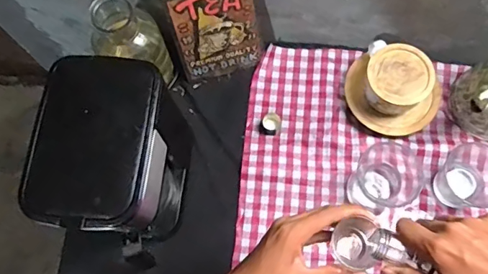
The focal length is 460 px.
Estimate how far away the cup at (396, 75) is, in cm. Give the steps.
Endpoints: (398, 43), (398, 115)
Real size ≈ 11.5 cm
Size in pixels = 115 - 43 = 72 px
Depth = focal length * real size / size in pixels = 460 * 11.5 / 72 = 73.5 cm
